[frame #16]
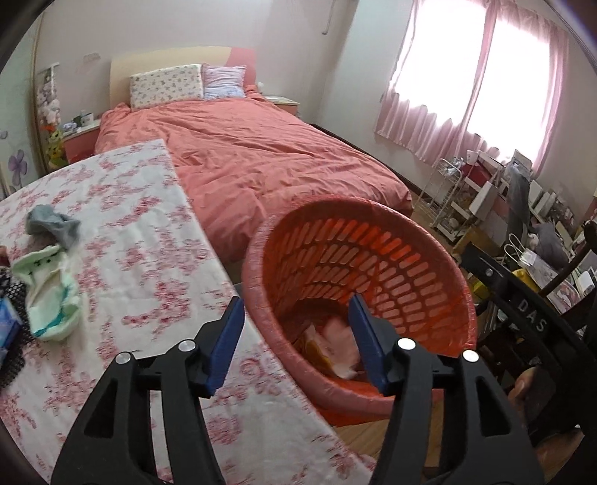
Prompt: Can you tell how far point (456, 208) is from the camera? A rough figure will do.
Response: 1.54 m

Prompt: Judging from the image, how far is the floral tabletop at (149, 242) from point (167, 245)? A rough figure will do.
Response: 0.02 m

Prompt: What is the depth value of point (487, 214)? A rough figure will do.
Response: 1.26 m

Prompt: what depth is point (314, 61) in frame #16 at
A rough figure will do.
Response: 2.26 m

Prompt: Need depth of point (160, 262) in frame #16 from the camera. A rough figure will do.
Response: 0.17 m

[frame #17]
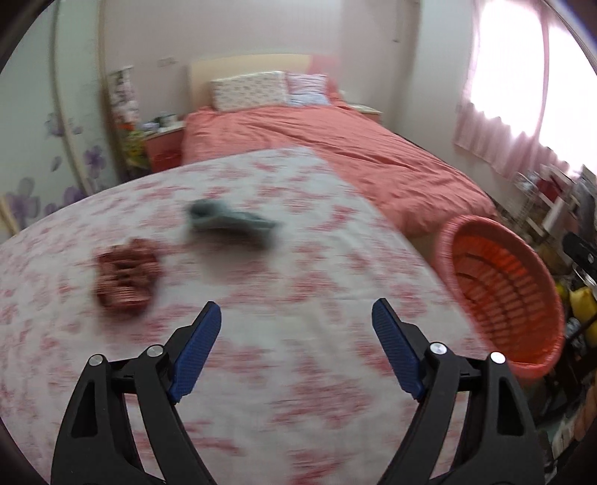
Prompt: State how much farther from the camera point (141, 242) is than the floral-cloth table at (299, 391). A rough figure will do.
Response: 0.05 m

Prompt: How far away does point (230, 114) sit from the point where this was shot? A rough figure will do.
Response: 1.63 m

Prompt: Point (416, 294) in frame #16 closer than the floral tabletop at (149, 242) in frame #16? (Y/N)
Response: N

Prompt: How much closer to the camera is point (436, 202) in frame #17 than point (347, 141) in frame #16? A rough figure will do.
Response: 1.93 m

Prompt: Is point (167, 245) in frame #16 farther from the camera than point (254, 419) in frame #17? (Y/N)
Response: Y

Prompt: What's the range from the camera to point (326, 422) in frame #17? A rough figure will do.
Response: 0.12 m

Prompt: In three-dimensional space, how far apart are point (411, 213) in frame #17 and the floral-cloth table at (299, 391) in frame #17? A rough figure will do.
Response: 0.72 m

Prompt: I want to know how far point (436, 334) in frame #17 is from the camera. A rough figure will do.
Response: 0.16 m

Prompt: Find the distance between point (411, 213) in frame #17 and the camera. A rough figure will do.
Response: 0.71 m

